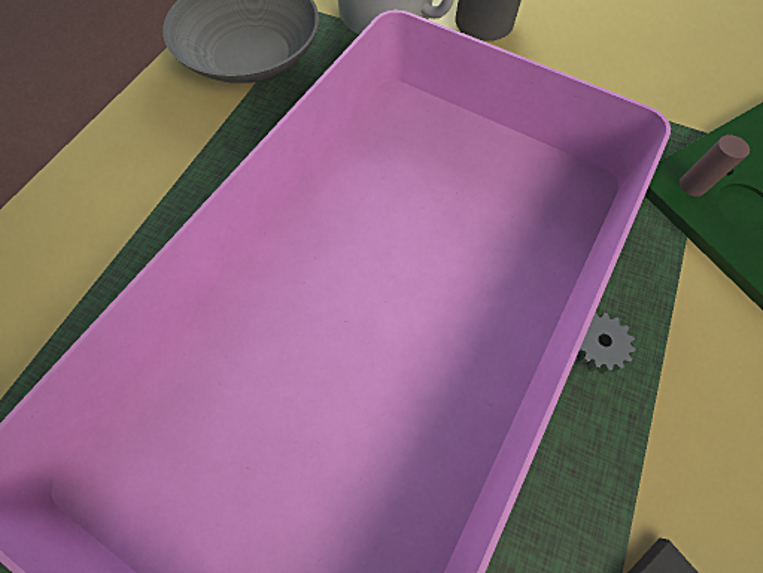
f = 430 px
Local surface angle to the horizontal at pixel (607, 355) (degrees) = 1
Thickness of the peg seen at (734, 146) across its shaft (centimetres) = 2.0
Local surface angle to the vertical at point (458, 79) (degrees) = 0
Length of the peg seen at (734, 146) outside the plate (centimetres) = 4.3
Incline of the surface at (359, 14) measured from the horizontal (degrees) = 87
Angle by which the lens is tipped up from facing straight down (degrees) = 24
